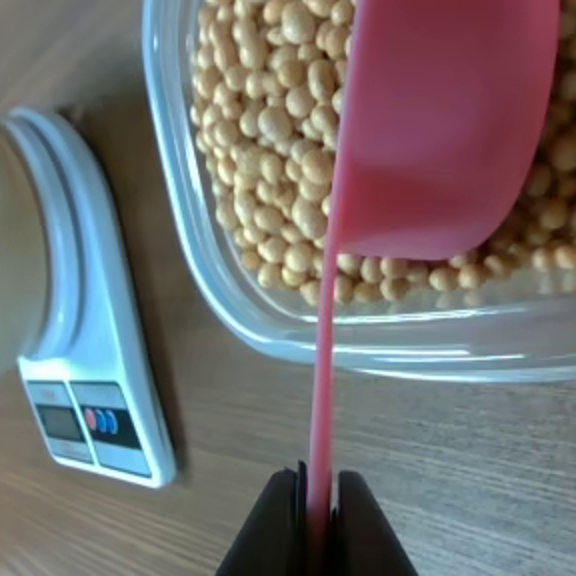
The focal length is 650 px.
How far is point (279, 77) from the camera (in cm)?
15.1
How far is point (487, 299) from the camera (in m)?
0.130
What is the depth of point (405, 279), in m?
0.141
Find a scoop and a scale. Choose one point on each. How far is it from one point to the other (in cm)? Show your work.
Scoop: at (453, 63), depth ≈ 10.2 cm
Scale: at (83, 369), depth ≈ 36.2 cm
Difference across the image ≈ 17.8 cm
Depth difference = 36.2 − 10.2 = 26.0 cm
Straight-line distance = √(difference across the image² + depth difference²) = √(17.8² + 26.0²) = 31.5 cm
